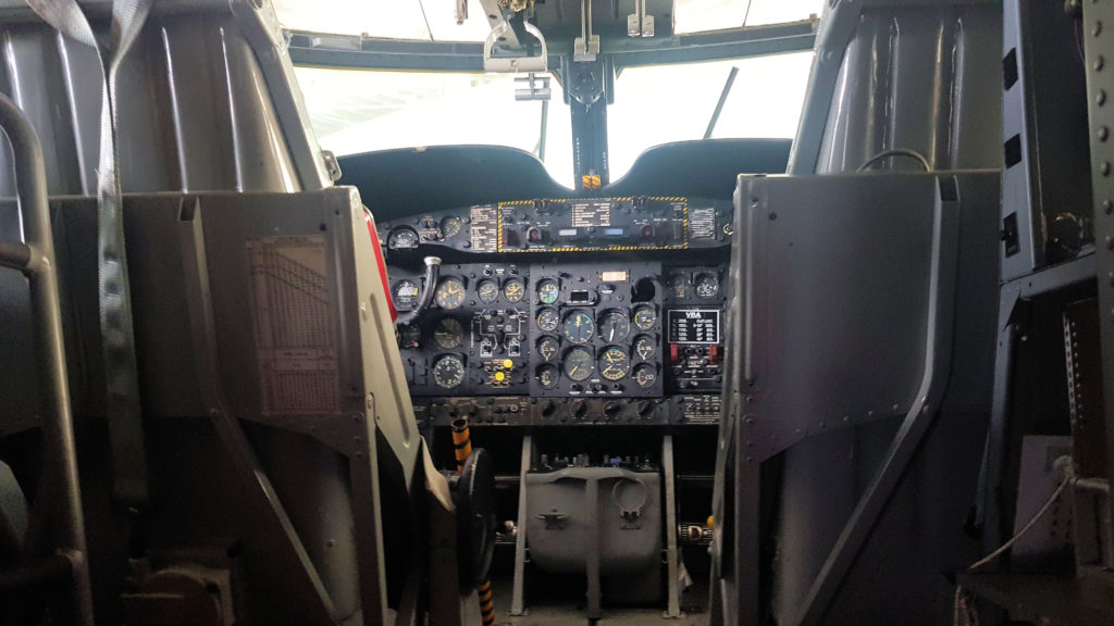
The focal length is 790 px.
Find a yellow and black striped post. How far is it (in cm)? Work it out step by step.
Pixel: (461, 455)
Opposite edges: (459, 417), (491, 625)
Span in the image = √((491 - 459)² + (625 - 417)²) = 210 px
Real span ≈ 36.7 cm
Depth = focal length × real span / span in the image = 790 × 36.7 / 210 = 138.1 cm
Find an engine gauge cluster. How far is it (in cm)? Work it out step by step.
Pixel: (596, 328)
Opposite edges: (584, 396), (607, 264)
Span in the image = √((607 - 584)² + (396 - 264)²) = 134 px
Real span ≈ 33.5 cm
Depth = focal length × real span / span in the image = 790 × 33.5 / 134 = 197.5 cm
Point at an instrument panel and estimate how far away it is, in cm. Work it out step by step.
Pixel: (564, 311)
Opposite edges: (400, 311), (725, 304)
Span in the image = √((725 - 400)² + (311 - 304)²) = 325 px
Real span ≈ 81.4 cm
Depth = focal length × real span / span in the image = 790 × 81.4 / 325 = 197.9 cm
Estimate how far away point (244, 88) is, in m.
1.03
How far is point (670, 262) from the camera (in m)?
2.03
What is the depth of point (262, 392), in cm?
99.2
